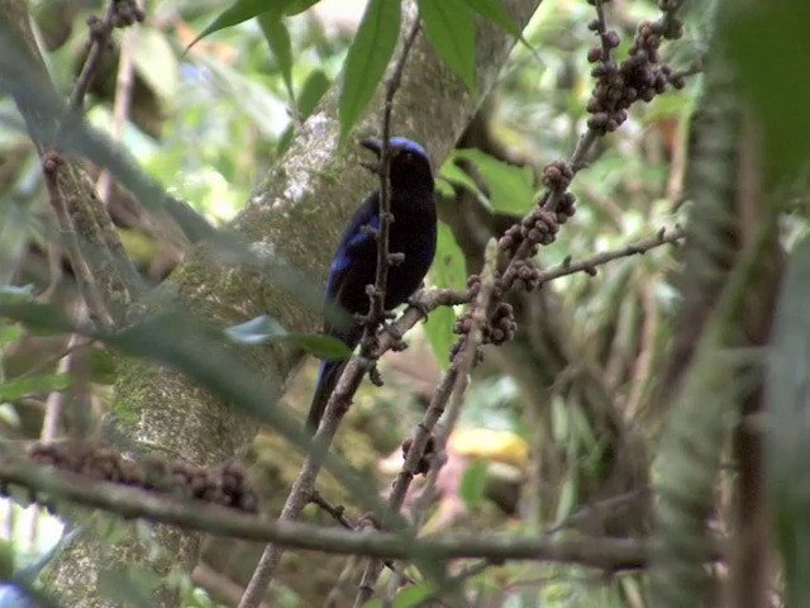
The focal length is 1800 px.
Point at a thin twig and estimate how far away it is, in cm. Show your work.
Pixel: (384, 194)
Opposite edges: (371, 336), (417, 19)
Size in the image = sqrt((417 - 371)^2 + (336 - 19)^2) = 320 px
Physical size: about 23.1 cm
Distance from the camera = focal length * physical size / size in the image = 1800 * 23.1 / 320 = 129.9 cm
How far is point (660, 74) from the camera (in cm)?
134.6
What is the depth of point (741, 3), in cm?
78.6
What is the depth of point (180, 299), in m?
1.537
